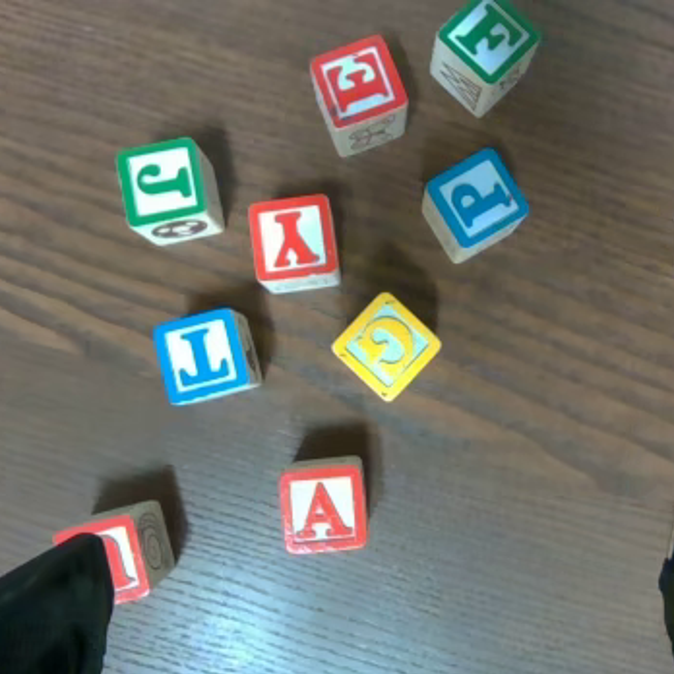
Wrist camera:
Find the true width of the cube near column 388, row 345. In centimetres, please. Leave out the unit. 3.0
Depth estimate for the cube near column 388, row 345, please. In centimetres, please. Leave out the unit. 23.2
